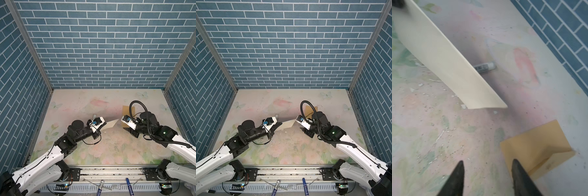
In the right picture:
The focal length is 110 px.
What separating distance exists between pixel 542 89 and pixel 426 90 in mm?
395

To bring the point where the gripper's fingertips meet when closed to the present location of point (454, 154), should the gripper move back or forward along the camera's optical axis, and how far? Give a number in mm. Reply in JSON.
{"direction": "forward", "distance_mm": 165}

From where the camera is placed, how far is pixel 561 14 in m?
0.487

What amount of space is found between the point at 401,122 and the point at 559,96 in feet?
1.683

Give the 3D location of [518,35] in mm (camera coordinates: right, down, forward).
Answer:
(127, -264, 520)

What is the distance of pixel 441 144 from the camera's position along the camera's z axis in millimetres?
259

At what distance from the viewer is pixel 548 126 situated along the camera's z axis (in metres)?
0.359

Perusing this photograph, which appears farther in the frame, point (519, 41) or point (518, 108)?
point (519, 41)

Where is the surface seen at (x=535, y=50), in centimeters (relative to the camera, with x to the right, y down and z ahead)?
(20.2, -19.5, 50.8)

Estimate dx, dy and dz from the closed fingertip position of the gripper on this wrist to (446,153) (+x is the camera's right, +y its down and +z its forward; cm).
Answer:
(-9.8, 7.0, 16.1)

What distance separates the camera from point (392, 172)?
0.215 meters

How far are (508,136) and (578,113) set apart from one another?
305mm

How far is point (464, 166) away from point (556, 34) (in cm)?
62.1

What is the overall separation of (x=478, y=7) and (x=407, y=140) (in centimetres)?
57.4

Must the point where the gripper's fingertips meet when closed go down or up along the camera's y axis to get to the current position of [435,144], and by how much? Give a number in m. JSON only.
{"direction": "down", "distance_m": 0.049}

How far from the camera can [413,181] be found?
0.218m

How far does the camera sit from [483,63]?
15.69 inches

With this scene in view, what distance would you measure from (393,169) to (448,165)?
0.109 meters

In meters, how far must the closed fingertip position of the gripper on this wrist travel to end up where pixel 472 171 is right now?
0.197

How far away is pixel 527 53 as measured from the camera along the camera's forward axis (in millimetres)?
487

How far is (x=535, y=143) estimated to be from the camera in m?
0.324

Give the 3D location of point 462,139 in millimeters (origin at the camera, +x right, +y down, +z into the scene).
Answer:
(-69, 99, 275)

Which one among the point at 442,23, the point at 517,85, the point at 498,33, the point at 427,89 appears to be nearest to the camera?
the point at 427,89

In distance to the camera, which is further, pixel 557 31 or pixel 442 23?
pixel 557 31

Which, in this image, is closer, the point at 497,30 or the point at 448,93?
the point at 448,93

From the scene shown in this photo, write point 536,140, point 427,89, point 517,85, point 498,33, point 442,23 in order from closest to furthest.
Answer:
1. point 427,89
2. point 536,140
3. point 517,85
4. point 442,23
5. point 498,33

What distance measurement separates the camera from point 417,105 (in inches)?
11.05
